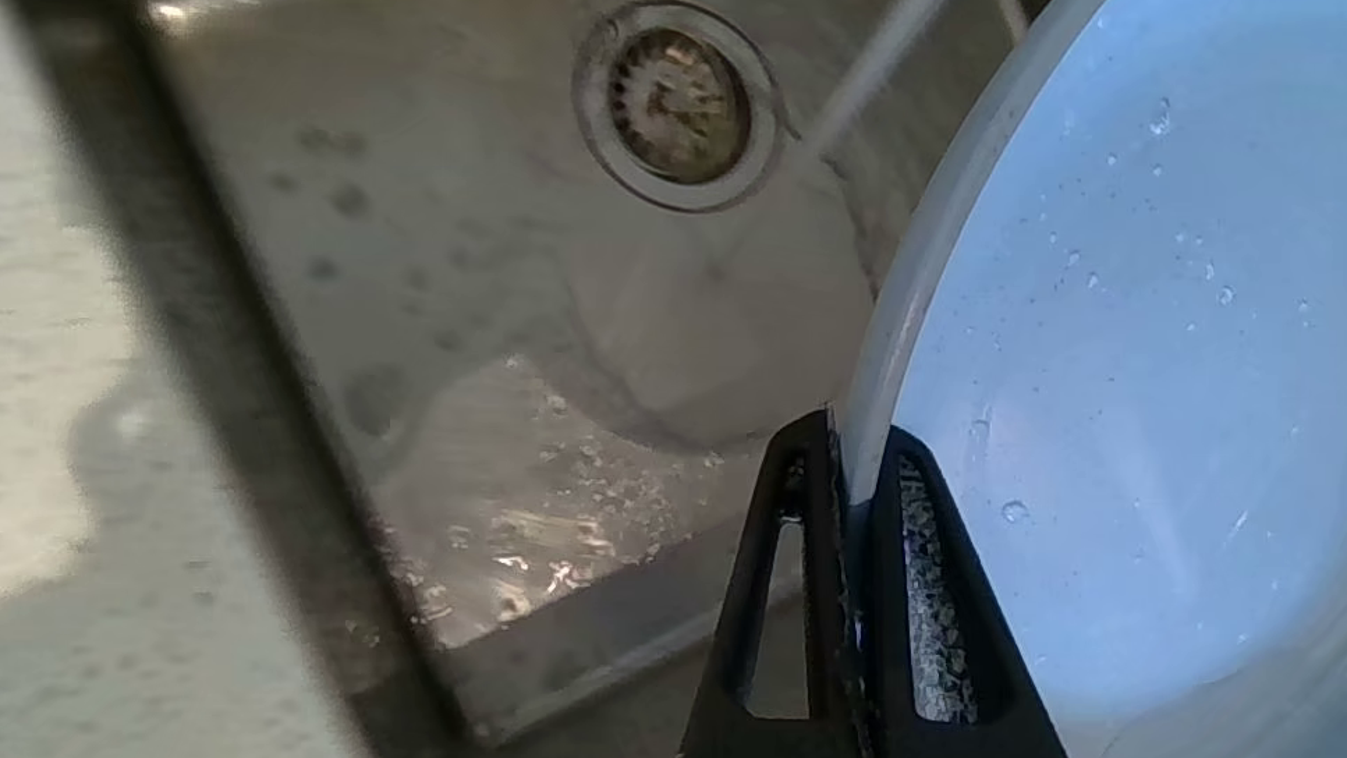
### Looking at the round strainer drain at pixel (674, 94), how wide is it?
Approx. 4.6 inches.

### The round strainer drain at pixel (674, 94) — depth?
Approx. 19.8 inches.

